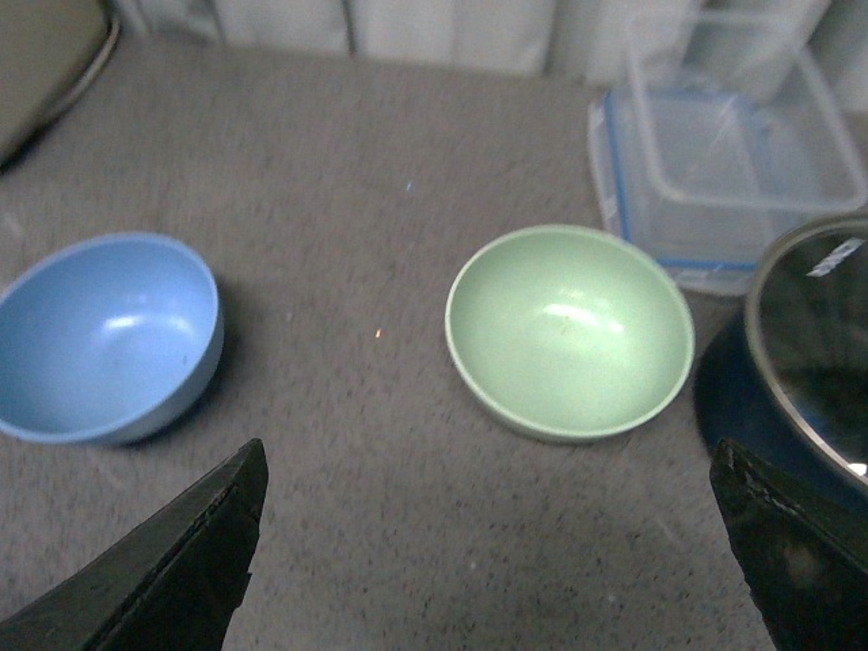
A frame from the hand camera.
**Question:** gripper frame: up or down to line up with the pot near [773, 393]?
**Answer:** Move the gripper down.

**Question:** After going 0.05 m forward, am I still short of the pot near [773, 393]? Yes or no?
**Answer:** yes

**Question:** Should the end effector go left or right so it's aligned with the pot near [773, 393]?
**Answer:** For the pot near [773, 393], it's right.

